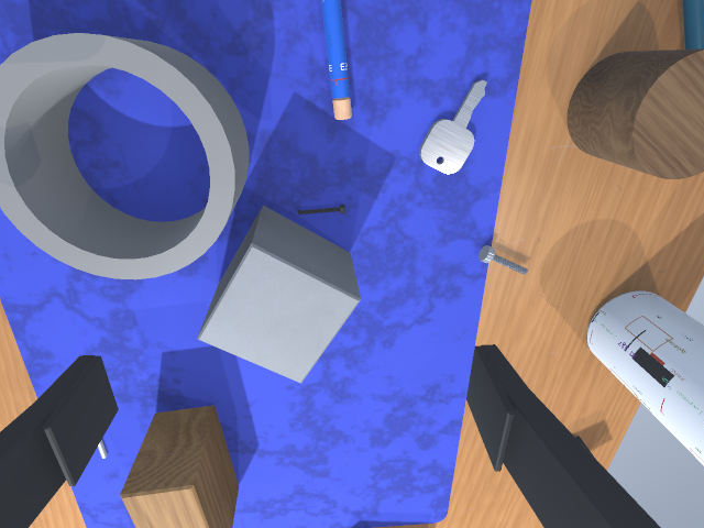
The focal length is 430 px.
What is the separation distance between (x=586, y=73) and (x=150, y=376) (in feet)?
0.975

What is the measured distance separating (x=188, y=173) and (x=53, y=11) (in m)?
0.085

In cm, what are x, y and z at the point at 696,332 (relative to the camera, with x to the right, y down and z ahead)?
(17.9, 3.6, 22.9)

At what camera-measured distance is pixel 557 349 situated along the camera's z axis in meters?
0.289

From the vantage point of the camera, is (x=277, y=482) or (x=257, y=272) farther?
(x=277, y=482)

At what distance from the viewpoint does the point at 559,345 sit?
288mm

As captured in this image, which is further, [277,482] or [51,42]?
[277,482]

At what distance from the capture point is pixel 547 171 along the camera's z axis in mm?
236

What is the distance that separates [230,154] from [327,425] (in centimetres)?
20.4

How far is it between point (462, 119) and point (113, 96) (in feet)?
0.548

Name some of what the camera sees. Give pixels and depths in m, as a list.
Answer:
- pen [337, 58]: 0.194 m
- block [183, 473]: 0.233 m
- key [452, 135]: 0.218 m
- cube [282, 297]: 0.190 m
- bolt [323, 210]: 0.229 m
- cylinder [663, 109]: 0.177 m

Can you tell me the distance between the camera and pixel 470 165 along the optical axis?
23.0 cm

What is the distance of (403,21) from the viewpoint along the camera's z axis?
0.198 meters

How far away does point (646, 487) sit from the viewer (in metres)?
1.820

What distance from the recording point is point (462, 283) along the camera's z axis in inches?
10.23

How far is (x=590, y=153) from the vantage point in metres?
0.226

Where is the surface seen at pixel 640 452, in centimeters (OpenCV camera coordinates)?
(113.3, 74.2, 172.3)
